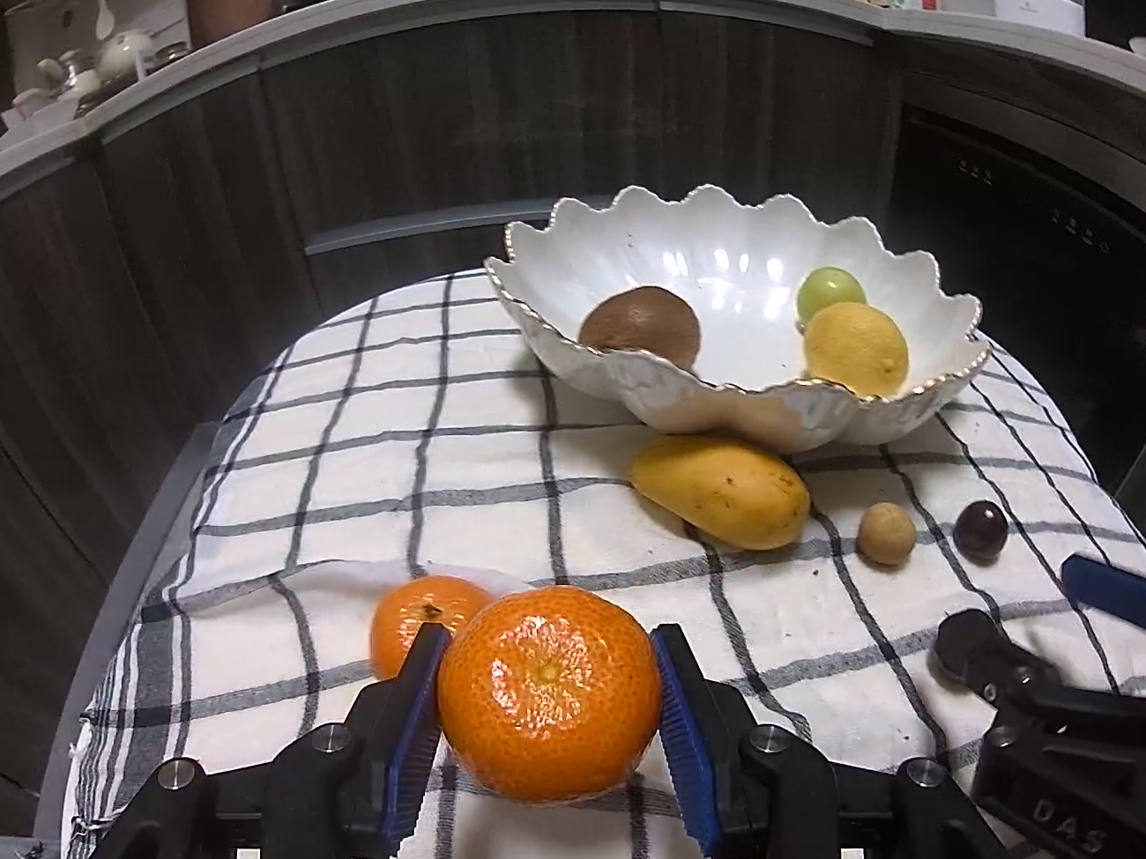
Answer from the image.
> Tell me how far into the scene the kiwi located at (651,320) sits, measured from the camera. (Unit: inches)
Approximately 9.5 in.
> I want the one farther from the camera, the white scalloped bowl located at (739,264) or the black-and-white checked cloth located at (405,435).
The white scalloped bowl.
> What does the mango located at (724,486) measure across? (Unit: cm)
Approximately 3.9 cm.
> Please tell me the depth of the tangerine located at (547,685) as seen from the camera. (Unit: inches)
Approximately 3.6 in.
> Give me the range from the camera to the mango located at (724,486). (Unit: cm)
Approximately 19.7 cm.
